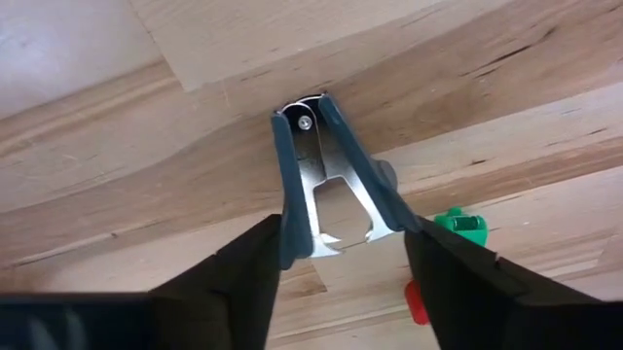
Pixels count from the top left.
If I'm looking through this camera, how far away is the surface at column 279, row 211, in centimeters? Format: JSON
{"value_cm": 13.3}
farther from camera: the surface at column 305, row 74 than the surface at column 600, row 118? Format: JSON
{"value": false}
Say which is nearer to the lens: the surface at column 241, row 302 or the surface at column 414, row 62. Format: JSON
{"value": "surface at column 241, row 302"}
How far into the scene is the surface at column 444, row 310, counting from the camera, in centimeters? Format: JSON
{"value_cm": 7.7}
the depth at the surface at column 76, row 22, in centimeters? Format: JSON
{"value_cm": 7.9}
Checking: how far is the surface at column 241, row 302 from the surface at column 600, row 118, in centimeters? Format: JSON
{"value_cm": 13.8}
